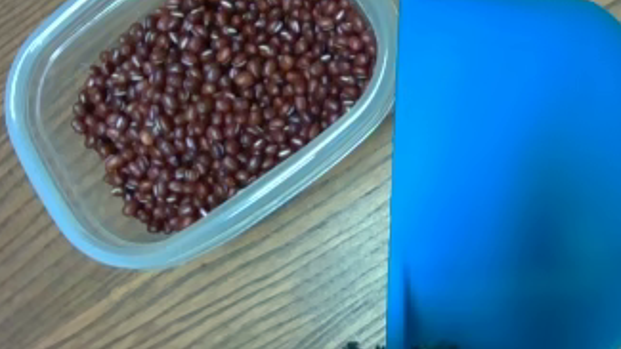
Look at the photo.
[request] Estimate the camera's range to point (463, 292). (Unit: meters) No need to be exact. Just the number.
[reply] 0.09
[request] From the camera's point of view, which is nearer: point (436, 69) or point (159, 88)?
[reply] point (436, 69)
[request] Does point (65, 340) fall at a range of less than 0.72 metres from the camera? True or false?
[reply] true
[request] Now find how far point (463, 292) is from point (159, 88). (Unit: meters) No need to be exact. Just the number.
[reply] 0.21
